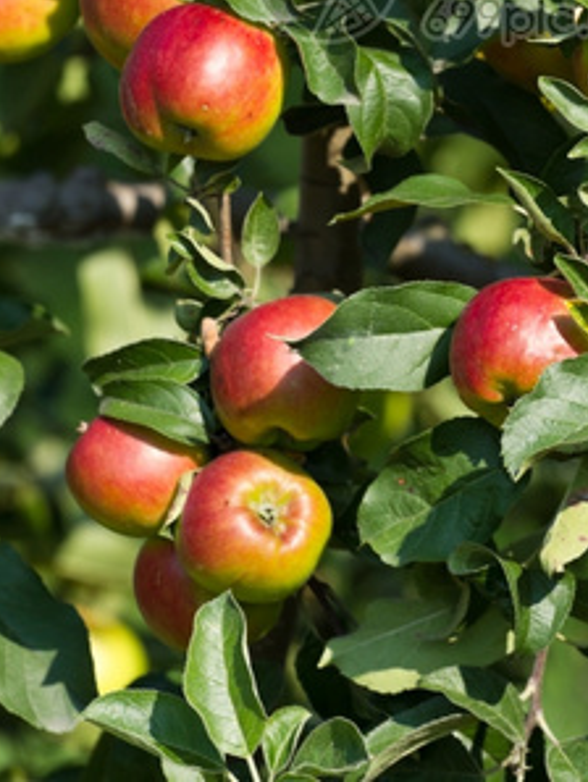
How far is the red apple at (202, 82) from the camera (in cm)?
212.4
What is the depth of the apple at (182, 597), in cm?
215.6
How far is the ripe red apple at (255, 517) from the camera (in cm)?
210.1
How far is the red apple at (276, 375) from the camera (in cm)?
210.8
